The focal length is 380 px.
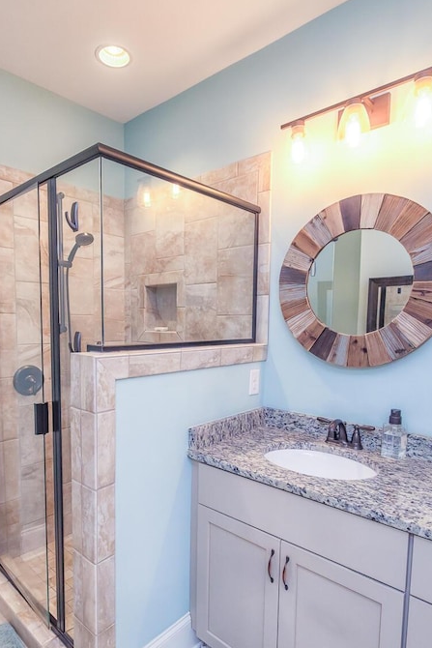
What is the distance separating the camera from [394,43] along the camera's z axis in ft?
5.16

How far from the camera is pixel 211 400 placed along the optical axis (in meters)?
1.58

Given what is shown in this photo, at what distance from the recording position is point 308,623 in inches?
44.7

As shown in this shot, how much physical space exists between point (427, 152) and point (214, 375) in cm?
115

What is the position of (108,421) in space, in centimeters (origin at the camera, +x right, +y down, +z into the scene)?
(-34, 31, 116)

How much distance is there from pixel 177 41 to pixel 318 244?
3.79 feet

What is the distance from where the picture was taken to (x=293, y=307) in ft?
5.90

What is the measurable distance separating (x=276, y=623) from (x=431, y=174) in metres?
1.66

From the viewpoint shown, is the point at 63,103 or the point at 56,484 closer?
the point at 56,484

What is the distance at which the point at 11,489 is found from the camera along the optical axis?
187 centimetres

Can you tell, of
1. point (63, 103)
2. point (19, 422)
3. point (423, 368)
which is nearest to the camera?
point (423, 368)

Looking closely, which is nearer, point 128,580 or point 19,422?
point 128,580

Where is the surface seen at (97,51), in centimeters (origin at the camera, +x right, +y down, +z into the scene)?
(-58, -130, 191)

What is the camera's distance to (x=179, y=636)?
143cm

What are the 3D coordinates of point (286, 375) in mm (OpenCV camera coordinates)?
(334, 259, 1845)

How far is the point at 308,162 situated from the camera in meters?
1.79

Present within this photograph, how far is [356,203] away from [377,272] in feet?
0.96

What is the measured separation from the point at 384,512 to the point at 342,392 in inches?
28.1

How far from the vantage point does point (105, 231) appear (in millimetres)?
1497

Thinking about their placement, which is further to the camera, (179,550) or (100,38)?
(100,38)

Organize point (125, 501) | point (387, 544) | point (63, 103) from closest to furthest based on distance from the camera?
1. point (387, 544)
2. point (125, 501)
3. point (63, 103)

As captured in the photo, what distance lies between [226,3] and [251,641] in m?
2.47

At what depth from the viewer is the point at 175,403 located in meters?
1.41
